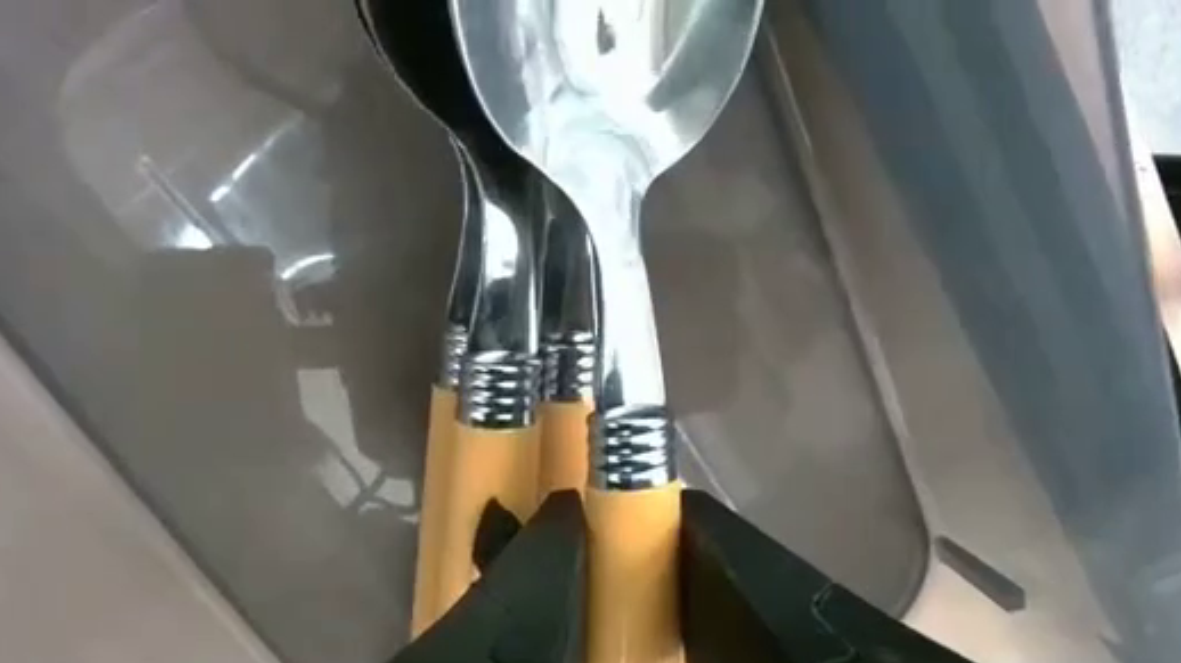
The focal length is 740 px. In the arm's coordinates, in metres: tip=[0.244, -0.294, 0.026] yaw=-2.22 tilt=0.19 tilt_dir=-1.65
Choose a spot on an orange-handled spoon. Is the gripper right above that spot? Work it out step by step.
Orange-handled spoon: at (623, 272)
Spot straight below the gripper: (608, 470)
Gap right in the picture ~ -0.004 m
Gap up in the picture ~ 0.038 m
Picture right, in the arm's axes = (cos(yaw), sin(yaw)) = (cos(-2.22), sin(-2.22)) = (-0.605, -0.797)
Picture up, in the arm's axes = (-sin(yaw), cos(yaw)) = (0.797, -0.605)
Move = gap right * picture right + gap up * picture up = -0.004 * (-0.605, -0.797) + 0.038 * (0.797, -0.605) = (0.033, -0.020) m
New position = tip + move = (0.244, -0.294) + (0.033, -0.020) = (0.277, -0.314) m
Distance to move = sqrt(0.033**2 + (-0.020)**2) = 0.039 m
Lined up (within 0.02 m)? 0.039 >= 0.02, so no
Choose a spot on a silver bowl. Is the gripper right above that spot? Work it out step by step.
Silver bowl: at (600, 67)
Spot straight below the gripper: (608, 470)
Gap right in the picture ~ -0.007 m
Gap up in the picture ~ 0.062 m
Picture right, in the arm's axes = (cos(yaw), sin(yaw)) = (cos(-2.22), sin(-2.22)) = (-0.605, -0.797)
Picture up, in the arm's axes = (-sin(yaw), cos(yaw)) = (0.797, -0.605)
Move = gap right * picture right + gap up * picture up = -0.007 * (-0.605, -0.797) + 0.062 * (0.797, -0.605) = (0.054, -0.032) m
New position = tip + move = (0.244, -0.294) + (0.054, -0.032) = (0.298, -0.326) m
Distance to move = sqrt(0.054**2 + (-0.032)**2) = 0.063 m
Lined up (within 0.02 m)? 0.063 >= 0.02, so no
